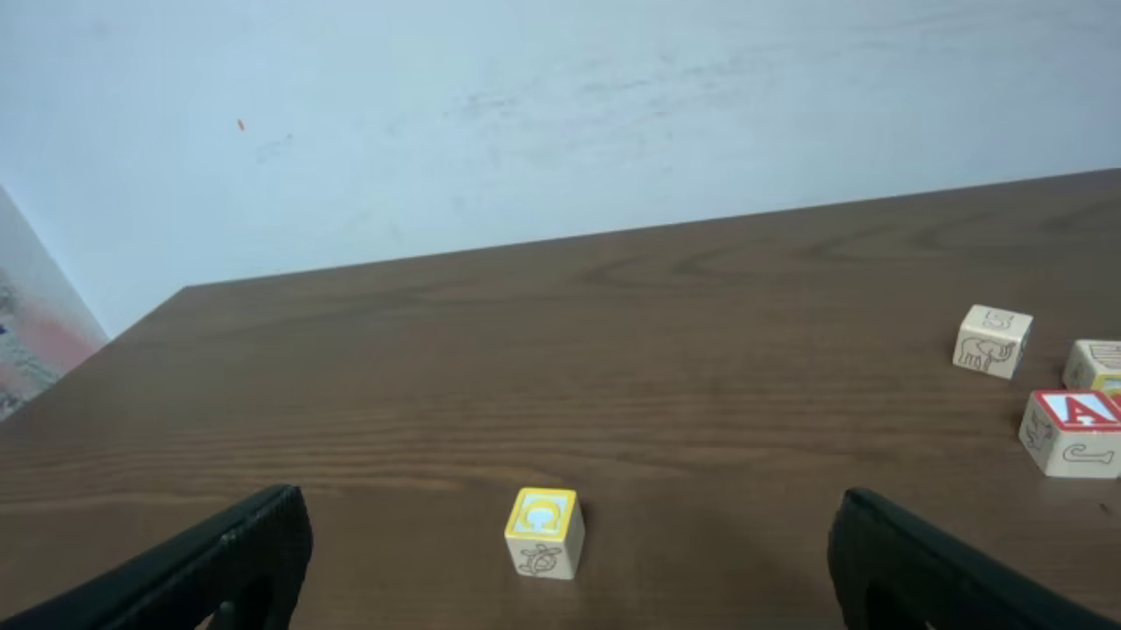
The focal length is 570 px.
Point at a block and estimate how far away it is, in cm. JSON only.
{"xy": [547, 522], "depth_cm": 26.6}
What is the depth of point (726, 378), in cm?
37.9
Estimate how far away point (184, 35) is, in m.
0.582
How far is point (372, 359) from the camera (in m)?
0.477
